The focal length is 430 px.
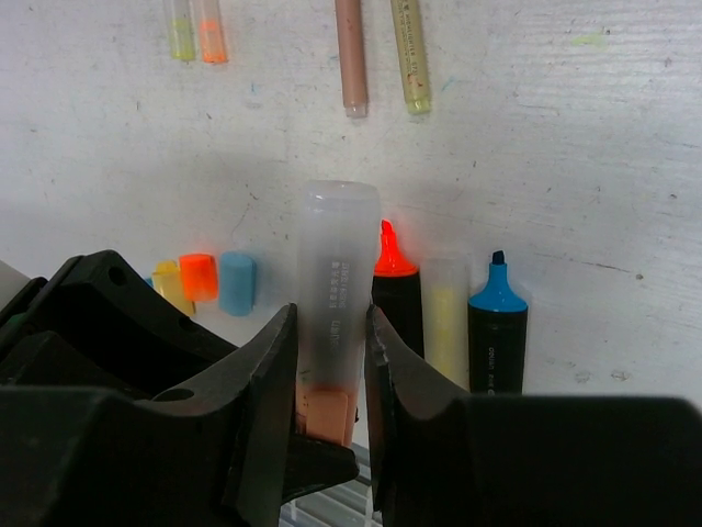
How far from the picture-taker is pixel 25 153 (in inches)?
15.00

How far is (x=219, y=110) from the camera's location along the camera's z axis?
10.33 inches

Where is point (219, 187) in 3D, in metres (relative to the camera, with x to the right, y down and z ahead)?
(-0.086, -0.054, 0.281)

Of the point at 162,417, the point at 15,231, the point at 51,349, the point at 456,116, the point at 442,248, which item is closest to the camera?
the point at 162,417

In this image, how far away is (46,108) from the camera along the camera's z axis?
0.35 m

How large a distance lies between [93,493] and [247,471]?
1.55 inches

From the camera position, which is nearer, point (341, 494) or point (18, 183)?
point (341, 494)

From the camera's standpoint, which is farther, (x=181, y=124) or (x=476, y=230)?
(x=181, y=124)

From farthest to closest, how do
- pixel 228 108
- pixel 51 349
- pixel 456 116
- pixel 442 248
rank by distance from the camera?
pixel 228 108
pixel 442 248
pixel 456 116
pixel 51 349

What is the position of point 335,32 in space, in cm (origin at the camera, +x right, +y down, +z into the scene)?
(-0.8, -11.9, 21.3)

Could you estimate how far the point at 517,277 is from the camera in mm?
206

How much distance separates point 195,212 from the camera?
0.979ft

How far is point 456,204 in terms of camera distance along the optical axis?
0.687 feet

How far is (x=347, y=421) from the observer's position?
165 mm

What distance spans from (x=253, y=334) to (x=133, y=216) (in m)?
0.14

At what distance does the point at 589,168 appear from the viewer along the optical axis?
0.585 feet

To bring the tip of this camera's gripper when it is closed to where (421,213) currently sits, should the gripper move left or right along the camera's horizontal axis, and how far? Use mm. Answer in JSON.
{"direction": "right", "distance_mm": 42}

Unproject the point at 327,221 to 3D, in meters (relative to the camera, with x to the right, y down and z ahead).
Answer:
(-0.007, -0.015, 0.130)

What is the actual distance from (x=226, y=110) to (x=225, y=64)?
0.084 ft

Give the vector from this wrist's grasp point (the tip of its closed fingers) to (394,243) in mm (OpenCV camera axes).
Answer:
(28, -30, 73)

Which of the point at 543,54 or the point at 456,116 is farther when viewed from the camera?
the point at 456,116

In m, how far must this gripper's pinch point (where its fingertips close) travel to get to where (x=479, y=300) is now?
0.09

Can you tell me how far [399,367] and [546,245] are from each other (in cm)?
13.3

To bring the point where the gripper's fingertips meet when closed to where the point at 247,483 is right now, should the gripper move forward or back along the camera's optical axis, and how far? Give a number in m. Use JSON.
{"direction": "back", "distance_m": 0.078}

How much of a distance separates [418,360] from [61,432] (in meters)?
0.08

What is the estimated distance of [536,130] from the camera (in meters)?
0.18

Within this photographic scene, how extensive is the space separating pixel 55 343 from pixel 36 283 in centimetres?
4.2
